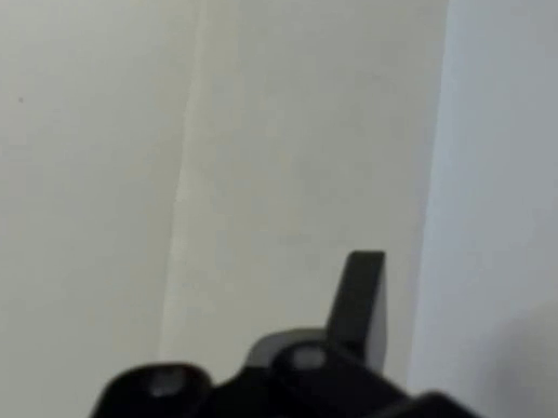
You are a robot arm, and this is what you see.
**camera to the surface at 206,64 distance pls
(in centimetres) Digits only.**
24.8

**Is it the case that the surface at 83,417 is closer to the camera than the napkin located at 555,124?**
Nope.

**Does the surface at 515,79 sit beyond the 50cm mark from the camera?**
Nope.

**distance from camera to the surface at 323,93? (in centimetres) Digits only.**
23.1

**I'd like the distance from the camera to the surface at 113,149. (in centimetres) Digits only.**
26.3

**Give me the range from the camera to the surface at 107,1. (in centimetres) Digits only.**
26.5

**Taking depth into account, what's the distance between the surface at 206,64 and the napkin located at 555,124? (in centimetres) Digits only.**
10.7

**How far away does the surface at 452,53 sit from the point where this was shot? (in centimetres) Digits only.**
21.5

